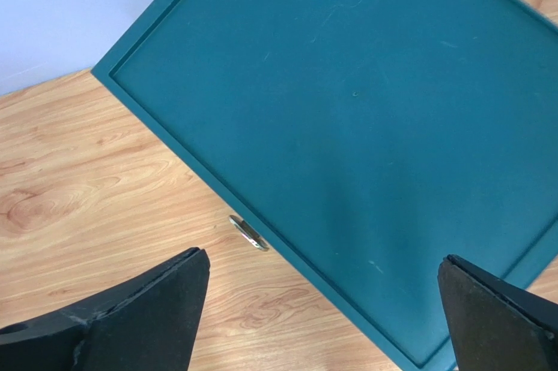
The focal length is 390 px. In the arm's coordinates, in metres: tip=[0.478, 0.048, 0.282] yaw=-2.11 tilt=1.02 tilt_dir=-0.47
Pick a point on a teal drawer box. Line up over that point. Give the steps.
Teal drawer box: pixel (379, 135)
Going straight down, the gripper lands at: (347, 261)
Offset right in the image ≈ 0.024 m
Offset up in the image ≈ 0.084 m
Image right, in the arm's axes = (cos(yaw), sin(yaw)) = (cos(-2.11), sin(-2.11)) = (-0.513, -0.858)
Image up, in the arm's axes = (-sin(yaw), cos(yaw)) = (0.858, -0.513)
Move = offset right × image right + offset up × image up = 0.024 × (-0.513, -0.858) + 0.084 × (0.858, -0.513) = (0.060, -0.064) m
Target = tip + move = (0.478, 0.048) + (0.060, -0.064) = (0.538, -0.016) m
Length of the move = √(0.060² + (-0.064)²) = 0.088 m
Lined up already (within 0.02 m)? 0.088 ≥ 0.02, so no
